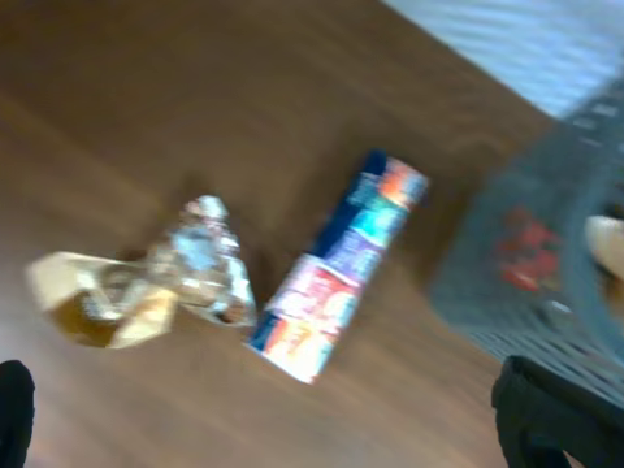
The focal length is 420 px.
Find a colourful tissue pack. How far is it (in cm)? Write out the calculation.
Position in the image: (310, 311)
Edges: (277, 366), (396, 160)
Size in the image = √((396 - 277)² + (366 - 160)²) = 238 px
Actual size ≈ 26.2 cm
Distance = focal length · actual size / size in the image = 420 · 26.2 / 238 = 46.2 cm
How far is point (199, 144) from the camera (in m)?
0.516
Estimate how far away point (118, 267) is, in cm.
43.7
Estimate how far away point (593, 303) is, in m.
0.238
